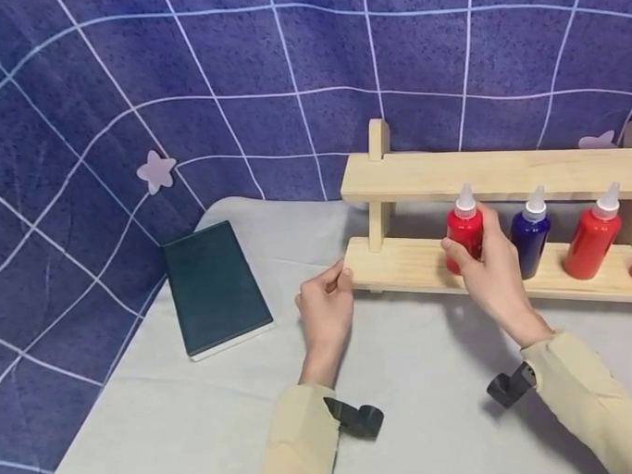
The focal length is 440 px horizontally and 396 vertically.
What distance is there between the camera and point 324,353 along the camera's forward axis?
443 millimetres

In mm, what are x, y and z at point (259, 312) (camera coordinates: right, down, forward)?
(-68, 103, 569)

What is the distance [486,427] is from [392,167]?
0.335 metres

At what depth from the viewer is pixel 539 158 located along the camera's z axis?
48.5 centimetres

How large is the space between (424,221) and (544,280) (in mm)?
201

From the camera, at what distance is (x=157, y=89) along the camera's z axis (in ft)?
1.942

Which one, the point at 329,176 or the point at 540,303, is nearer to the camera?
the point at 540,303

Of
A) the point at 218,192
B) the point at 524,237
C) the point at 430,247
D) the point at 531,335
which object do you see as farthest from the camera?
the point at 218,192

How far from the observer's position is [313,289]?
0.497m

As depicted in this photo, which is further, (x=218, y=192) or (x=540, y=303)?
(x=218, y=192)

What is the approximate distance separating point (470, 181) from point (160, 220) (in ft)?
1.470

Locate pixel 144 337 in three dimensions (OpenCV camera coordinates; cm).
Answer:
(-21.0, 14.0, 60.4)

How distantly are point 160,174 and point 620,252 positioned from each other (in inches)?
24.46

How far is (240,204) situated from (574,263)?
500mm

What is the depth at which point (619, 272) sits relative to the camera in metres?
0.451

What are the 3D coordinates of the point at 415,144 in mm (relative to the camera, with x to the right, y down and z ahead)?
(137, -143, 598)

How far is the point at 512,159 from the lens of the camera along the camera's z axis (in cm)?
49.7

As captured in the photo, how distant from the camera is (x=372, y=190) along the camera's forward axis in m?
0.515

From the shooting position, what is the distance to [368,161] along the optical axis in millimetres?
544

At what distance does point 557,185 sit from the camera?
453 mm

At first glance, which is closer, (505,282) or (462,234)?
(505,282)

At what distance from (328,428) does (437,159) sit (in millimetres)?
348

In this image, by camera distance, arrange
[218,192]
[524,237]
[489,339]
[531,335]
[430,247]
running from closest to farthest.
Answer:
1. [531,335]
2. [524,237]
3. [489,339]
4. [430,247]
5. [218,192]
